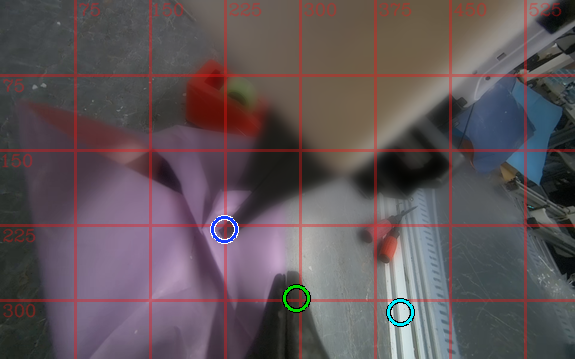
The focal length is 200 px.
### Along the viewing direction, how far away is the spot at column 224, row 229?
approximately 10.3 centimeters

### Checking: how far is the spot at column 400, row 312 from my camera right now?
approximately 28.7 centimeters

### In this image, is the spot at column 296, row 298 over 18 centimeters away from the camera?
no

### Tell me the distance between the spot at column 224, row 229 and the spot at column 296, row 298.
approximately 4.9 centimeters

